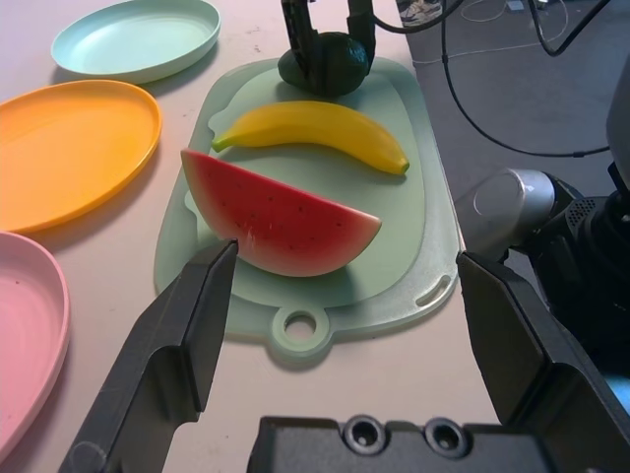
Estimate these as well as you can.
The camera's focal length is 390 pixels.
Which border of the frame, left or right, lies furthest from the mint green plate at (139,41)? right
Which half of the picture would contain the mint green plate at (139,41), left or right, after a flip that keeps the top and bottom edges where they are? right
